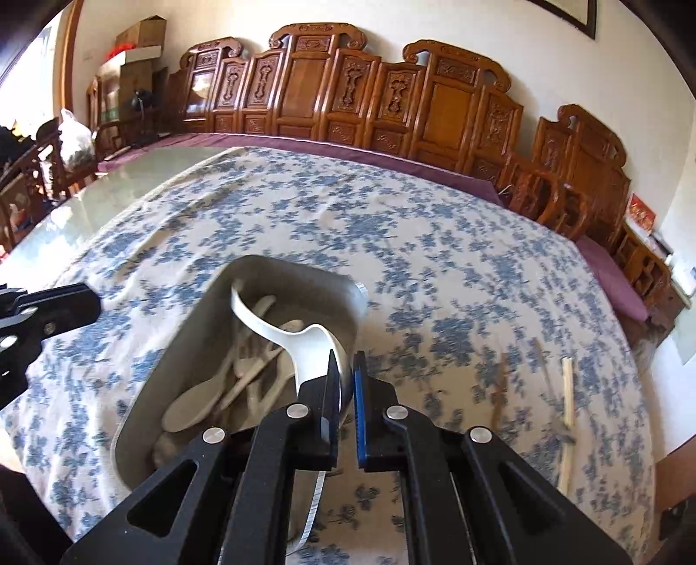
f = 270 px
The estimated depth of the spot at (541,410) from the camera is 204 mm.
The distance between the camera and the spot at (342,70) comes out to 957 mm.
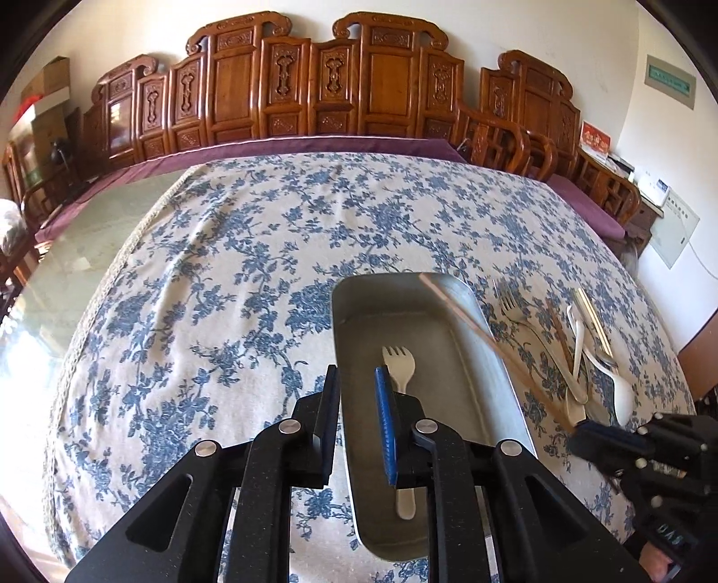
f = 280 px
The estimated depth of the spot at (489,146) from the camera is 813 mm.
The distance between the camera and the spot at (204,456) comes out to 61 mm.
